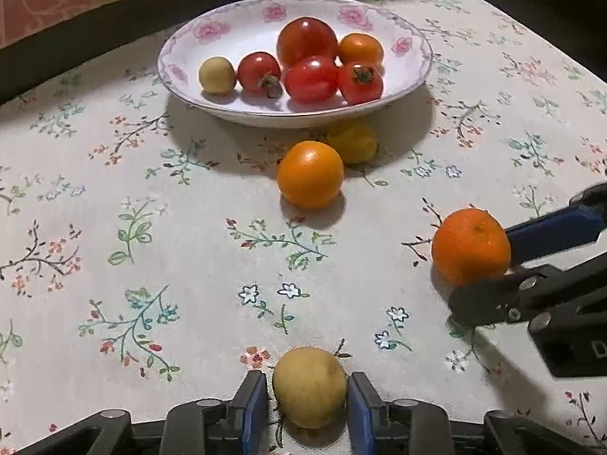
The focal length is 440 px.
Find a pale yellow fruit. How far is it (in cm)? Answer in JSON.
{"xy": [308, 379], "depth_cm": 14.9}
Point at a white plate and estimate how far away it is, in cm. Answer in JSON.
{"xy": [232, 31], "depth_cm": 30.6}
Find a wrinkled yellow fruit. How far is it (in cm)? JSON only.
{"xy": [354, 140], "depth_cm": 23.1}
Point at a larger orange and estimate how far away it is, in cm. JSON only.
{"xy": [472, 244], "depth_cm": 17.5}
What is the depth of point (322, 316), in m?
0.189
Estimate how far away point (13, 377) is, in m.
0.167
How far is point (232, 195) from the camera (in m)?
0.230
